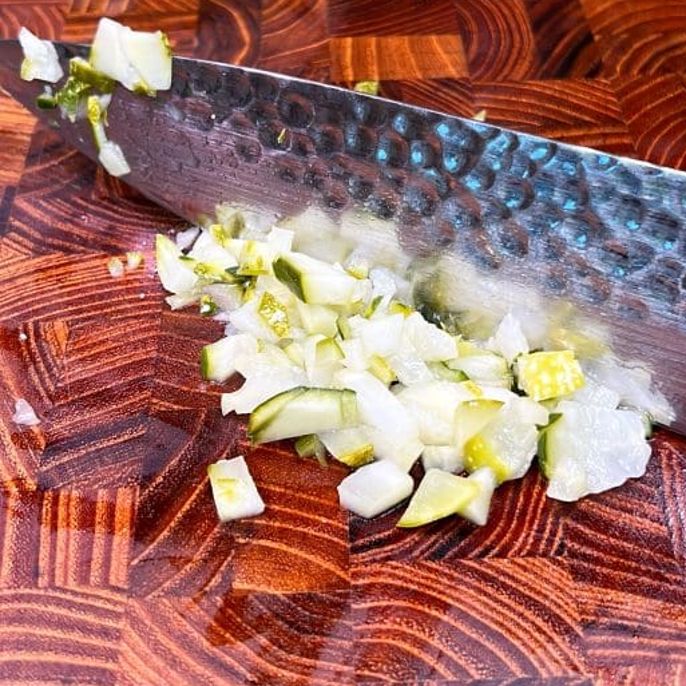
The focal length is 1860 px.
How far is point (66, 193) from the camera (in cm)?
44.9
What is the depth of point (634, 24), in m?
0.513
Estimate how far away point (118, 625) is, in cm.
35.5
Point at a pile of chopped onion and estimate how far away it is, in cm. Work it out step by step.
Pixel: (399, 371)
Edge pixels: (157, 264), (646, 466)
Size in the image = sqrt((646 - 157)^2 + (466 - 264)^2) = 529 px
True size ≈ 11.1 cm
Distance = focal length * true size / size in the image = 1860 * 11.1 / 529 = 39.0 cm
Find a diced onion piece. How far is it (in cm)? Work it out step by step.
Pixel: (593, 449)
Edge pixels: (540, 467), (646, 432)
Size in the image = sqrt((646 - 540)^2 + (467 - 432)^2) = 112 px
True size ≈ 2.3 cm
Distance = focal length * true size / size in the image = 1860 * 2.3 / 112 = 38.2 cm
